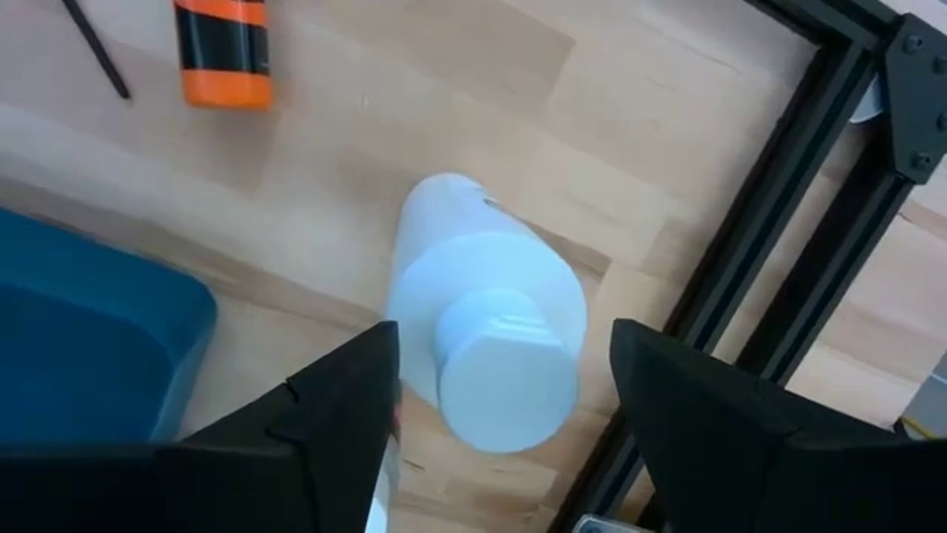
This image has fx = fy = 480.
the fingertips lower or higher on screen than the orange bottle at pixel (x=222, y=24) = lower
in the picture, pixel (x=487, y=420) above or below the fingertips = below
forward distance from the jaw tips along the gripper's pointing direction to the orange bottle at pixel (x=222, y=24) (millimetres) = 108
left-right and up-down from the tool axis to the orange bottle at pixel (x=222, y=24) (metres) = left by 0.107, up by 0.076
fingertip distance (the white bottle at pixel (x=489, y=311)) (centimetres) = 1.6
